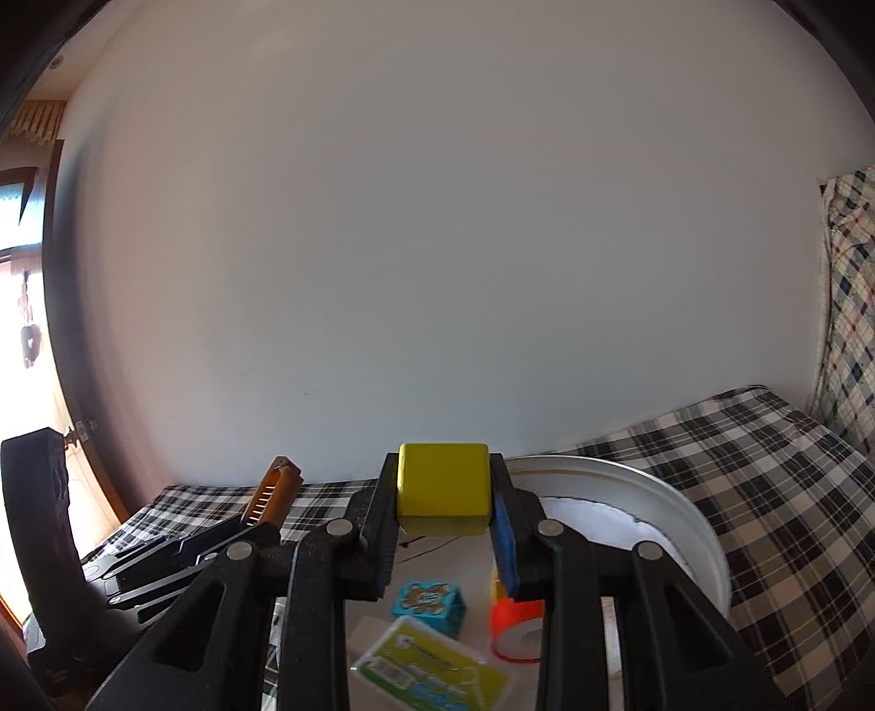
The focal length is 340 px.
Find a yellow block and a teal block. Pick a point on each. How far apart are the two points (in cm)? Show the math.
Yellow block: pixel (443, 484), depth: about 9.8 cm
Teal block: pixel (430, 599), depth: about 18.2 cm
Difference across the image: about 11.1 cm
Depth difference = 18.2 - 9.8 = 8.4 cm
Straight-line distance = sqrt(difference across the image^2 + depth difference^2) = sqrt(11.1^2 + 8.4^2) = 13.9 cm
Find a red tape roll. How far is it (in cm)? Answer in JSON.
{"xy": [514, 624], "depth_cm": 13.1}
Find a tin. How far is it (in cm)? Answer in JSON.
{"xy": [684, 520], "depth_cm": 15.6}
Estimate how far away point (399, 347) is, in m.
0.384
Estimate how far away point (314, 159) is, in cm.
32.4
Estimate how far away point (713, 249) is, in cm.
28.0
